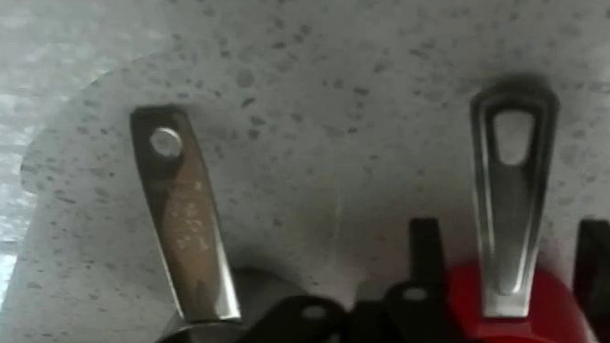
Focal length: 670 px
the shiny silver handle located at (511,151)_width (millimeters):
17
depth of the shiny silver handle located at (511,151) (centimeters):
16.3
